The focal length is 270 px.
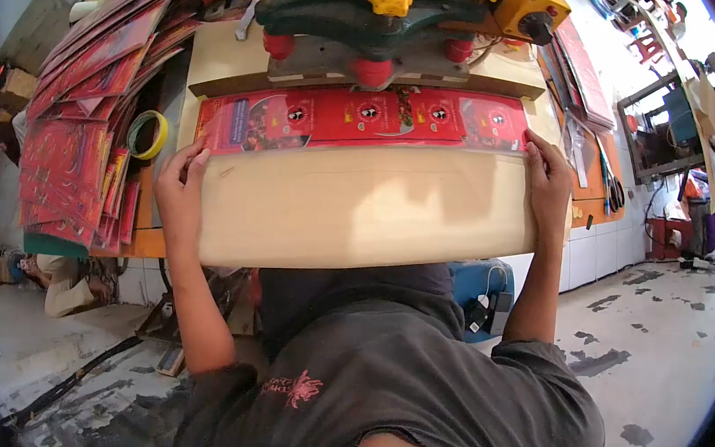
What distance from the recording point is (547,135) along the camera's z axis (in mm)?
383

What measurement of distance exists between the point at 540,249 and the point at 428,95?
30.3 centimetres

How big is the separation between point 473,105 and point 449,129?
70 millimetres

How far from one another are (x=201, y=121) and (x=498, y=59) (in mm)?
533

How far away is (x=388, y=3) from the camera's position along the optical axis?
0.16 m

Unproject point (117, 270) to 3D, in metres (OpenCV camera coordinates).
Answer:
(-1.434, 0.306, 1.131)

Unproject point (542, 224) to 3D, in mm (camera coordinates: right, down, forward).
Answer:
(285, 4, 347)

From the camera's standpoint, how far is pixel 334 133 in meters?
0.36

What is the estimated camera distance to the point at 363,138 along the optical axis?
0.36m

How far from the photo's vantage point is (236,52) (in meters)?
0.36

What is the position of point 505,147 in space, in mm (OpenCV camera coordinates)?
(237, -117, 373)

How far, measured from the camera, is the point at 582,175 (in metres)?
0.39

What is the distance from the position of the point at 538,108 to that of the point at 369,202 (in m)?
0.37

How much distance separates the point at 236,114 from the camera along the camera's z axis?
0.36m

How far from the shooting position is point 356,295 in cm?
49.7

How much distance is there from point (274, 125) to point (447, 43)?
25.9 cm

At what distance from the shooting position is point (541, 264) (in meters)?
0.36
